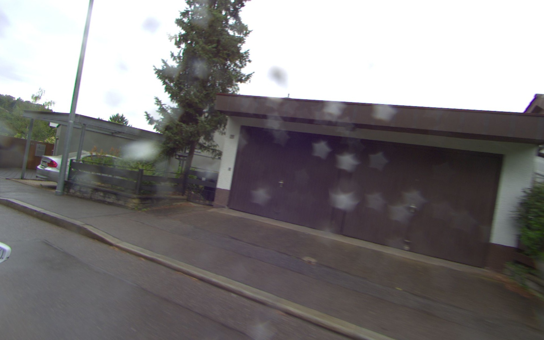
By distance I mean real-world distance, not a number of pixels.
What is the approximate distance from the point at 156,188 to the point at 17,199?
3.17 metres

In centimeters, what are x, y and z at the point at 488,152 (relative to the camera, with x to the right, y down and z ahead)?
(442, -51, 573)

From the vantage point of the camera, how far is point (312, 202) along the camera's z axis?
6967 mm

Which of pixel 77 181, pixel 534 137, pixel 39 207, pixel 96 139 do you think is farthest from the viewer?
pixel 96 139

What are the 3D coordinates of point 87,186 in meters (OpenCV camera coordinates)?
(-5.14, 0.24, 7.77)

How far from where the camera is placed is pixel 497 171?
223 inches

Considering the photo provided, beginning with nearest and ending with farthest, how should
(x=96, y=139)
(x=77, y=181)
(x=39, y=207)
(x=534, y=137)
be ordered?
(x=534, y=137)
(x=39, y=207)
(x=77, y=181)
(x=96, y=139)

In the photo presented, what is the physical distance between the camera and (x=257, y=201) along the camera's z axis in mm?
7502

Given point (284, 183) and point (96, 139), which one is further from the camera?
point (96, 139)

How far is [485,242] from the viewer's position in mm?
5669

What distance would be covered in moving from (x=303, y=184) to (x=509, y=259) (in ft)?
14.6

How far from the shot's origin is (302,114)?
6481 millimetres

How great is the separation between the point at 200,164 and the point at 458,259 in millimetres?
10439

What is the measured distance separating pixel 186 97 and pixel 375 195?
229 inches

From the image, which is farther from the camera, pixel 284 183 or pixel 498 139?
pixel 284 183

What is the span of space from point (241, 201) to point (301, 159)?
1.96 metres

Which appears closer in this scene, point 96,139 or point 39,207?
point 39,207

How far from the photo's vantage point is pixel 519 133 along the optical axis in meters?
5.05

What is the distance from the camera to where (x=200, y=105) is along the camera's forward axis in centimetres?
810

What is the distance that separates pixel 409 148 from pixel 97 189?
26.2 feet

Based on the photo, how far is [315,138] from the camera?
7000mm

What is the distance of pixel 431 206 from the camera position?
6.04 meters

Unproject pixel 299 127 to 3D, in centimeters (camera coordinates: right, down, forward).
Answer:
(68, -124, 725)
